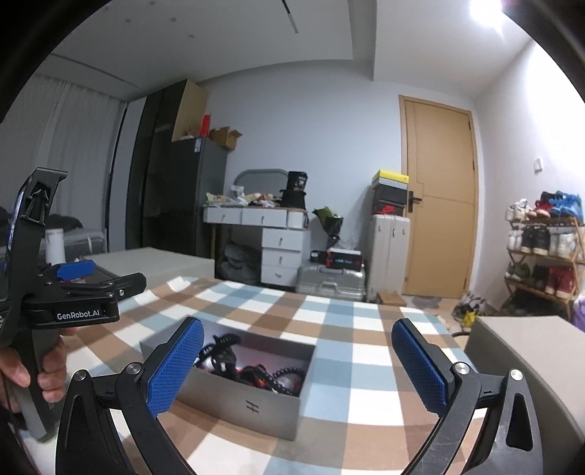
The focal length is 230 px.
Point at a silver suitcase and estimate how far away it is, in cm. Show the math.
Location: (344, 284)
Edges: (298, 278), (364, 284)
Span in pixels = sqrt((364 - 298)^2 + (284 - 278)^2) = 66 px
True span: about 45.6 cm
Distance = focal length * true span / span in pixels = 230 * 45.6 / 66 = 158.9 cm
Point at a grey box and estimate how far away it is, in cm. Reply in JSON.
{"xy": [269, 413], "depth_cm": 15.8}
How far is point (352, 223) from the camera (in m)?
2.105
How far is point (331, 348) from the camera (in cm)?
34.5
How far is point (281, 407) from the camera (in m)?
0.154
